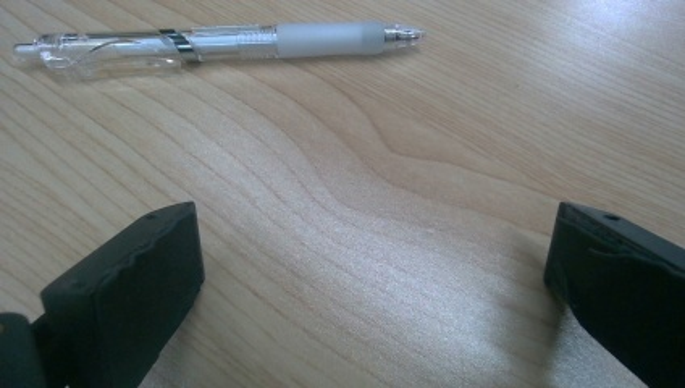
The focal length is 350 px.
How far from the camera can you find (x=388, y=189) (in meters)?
0.108

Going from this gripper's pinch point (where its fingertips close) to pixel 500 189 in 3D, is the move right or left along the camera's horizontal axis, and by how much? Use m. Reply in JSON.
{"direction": "right", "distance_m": 0.040}

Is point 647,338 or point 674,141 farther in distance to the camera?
point 674,141

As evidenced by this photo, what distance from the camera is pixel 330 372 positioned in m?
0.085

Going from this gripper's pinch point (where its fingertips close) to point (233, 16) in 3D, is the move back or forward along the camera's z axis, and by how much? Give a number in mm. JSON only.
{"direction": "forward", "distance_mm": 31}

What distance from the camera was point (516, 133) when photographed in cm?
11.7

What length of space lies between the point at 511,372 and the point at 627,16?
15.0cm

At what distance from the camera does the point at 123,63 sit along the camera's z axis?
13.0 centimetres

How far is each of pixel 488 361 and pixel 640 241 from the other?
4.4 centimetres

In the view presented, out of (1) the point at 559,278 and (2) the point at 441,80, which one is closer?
(1) the point at 559,278

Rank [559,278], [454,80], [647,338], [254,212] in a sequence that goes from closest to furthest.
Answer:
[647,338], [559,278], [254,212], [454,80]

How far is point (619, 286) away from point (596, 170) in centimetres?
6.0

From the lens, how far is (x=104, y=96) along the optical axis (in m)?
0.125

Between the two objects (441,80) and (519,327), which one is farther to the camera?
(441,80)

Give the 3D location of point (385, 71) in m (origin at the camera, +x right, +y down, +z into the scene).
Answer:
(0.016, -0.045, 0.129)

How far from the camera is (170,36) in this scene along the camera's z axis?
125 mm

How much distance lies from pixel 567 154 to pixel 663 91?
5.0 cm

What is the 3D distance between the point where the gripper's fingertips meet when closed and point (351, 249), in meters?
0.017

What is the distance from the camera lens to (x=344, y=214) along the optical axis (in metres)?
0.104

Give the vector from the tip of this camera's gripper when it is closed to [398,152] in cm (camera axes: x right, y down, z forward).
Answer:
(0.9, -2.0, 0.1)

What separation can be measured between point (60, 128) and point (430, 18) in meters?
0.143

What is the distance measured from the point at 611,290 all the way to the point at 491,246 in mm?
35

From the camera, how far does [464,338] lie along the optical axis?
0.292ft

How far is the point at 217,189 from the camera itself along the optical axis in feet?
0.353

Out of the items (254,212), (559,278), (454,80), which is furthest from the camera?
(454,80)

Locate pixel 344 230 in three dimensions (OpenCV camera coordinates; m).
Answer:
(0.001, 0.011, 0.102)

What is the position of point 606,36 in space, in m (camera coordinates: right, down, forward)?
(0.105, -0.062, 0.138)
